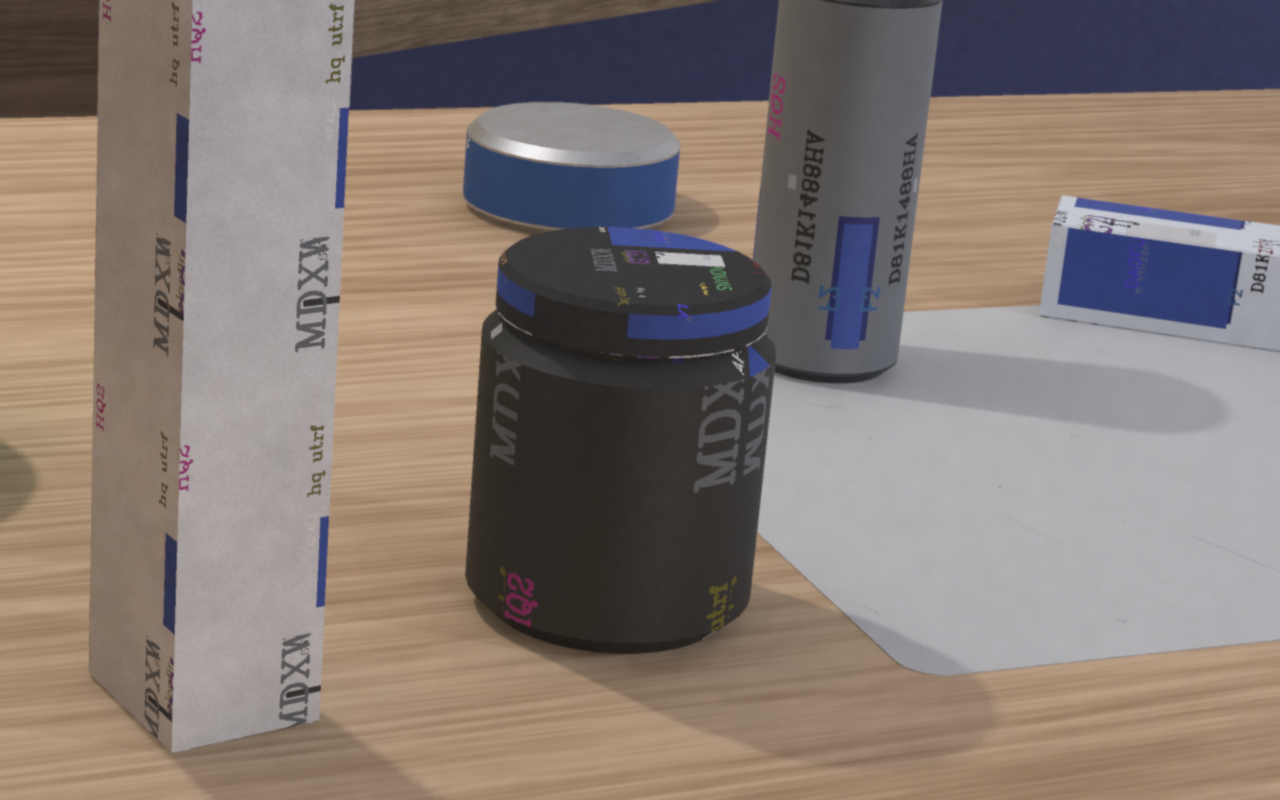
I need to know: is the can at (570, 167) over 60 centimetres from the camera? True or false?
true

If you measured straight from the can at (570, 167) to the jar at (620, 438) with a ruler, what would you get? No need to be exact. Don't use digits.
thirty-eight centimetres

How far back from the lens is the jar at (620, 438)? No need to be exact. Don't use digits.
sixty-six centimetres

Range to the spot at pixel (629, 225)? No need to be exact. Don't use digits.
one hundred four centimetres

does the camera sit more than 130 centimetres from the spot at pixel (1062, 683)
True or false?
false

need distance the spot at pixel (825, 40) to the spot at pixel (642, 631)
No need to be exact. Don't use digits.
twenty-six centimetres

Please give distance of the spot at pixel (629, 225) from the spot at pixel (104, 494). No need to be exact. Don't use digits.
forty-four centimetres

